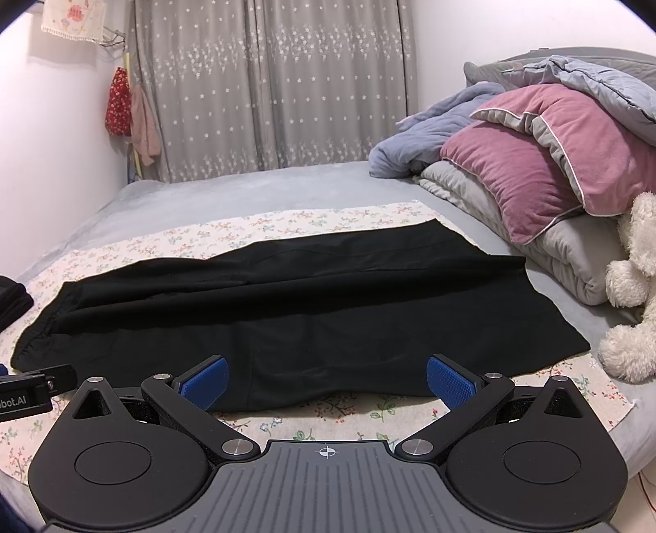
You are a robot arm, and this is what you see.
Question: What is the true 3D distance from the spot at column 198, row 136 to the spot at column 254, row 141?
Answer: 48.0 cm

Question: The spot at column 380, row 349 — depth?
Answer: 33.1 cm

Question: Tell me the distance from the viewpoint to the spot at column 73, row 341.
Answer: 34.9 cm

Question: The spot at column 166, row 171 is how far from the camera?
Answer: 221.3 cm

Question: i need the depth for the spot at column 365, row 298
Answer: 40.6 cm

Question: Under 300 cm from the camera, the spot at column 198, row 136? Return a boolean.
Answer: True

